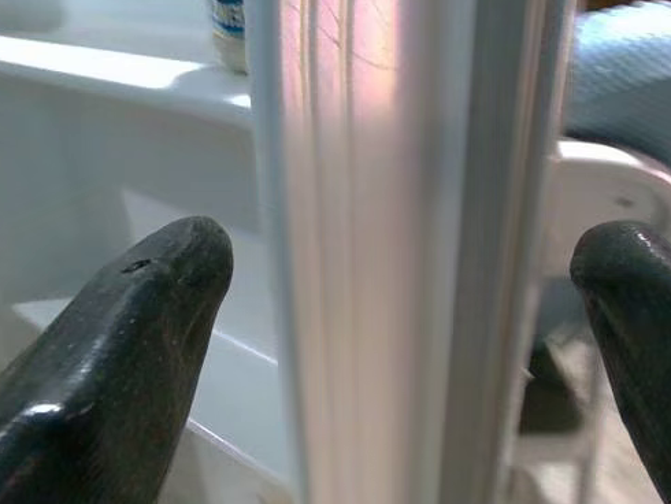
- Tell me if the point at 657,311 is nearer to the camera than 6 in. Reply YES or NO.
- YES
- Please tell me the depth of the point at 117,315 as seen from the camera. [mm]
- 68 mm
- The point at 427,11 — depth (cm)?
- 15.3 cm
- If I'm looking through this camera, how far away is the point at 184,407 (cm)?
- 8.1 cm
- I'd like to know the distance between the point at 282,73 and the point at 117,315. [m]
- 0.092 m
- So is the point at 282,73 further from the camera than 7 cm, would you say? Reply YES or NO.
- YES
